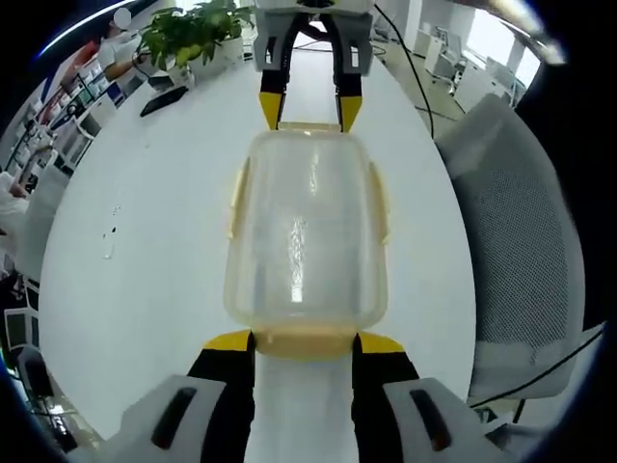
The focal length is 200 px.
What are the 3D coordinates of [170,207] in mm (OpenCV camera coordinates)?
(-201, -46, 254)

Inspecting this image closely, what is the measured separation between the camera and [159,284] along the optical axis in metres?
0.213

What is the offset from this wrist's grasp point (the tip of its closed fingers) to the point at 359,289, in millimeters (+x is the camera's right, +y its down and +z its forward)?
(49, -7, 41)

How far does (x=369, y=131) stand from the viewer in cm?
29.7

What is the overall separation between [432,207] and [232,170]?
28.9cm

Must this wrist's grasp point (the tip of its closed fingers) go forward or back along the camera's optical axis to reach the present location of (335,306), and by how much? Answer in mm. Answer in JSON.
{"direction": "forward", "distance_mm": 34}

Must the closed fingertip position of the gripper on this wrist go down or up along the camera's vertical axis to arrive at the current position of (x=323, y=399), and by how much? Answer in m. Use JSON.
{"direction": "down", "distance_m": 0.118}

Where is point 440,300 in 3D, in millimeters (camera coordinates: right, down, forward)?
(162, 74, 197)

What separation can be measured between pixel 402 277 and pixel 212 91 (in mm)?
580

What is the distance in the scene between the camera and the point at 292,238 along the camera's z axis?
0.183 m

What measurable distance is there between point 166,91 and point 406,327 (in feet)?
2.863

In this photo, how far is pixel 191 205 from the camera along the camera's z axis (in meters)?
0.253

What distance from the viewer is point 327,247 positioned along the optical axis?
0.180m

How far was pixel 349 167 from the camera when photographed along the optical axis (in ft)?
0.689

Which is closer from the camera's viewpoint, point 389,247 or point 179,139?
point 389,247

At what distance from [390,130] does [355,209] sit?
0.217 m

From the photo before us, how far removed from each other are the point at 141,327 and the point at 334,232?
0.279 metres

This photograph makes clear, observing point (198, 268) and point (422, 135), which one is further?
point (422, 135)

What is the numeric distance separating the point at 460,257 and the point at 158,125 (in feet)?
2.181

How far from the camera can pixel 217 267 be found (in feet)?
0.723

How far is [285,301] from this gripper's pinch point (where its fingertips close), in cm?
3.8

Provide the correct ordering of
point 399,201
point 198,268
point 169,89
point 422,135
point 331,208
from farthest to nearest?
1. point 169,89
2. point 422,135
3. point 399,201
4. point 198,268
5. point 331,208

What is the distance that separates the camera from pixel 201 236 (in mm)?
235

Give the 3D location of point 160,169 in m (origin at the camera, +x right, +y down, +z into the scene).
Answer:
(-0.263, -0.127, 0.288)

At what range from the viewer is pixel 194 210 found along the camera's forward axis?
0.250 metres

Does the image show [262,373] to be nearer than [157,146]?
Yes

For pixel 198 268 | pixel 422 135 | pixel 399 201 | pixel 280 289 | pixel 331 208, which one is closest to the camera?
pixel 280 289
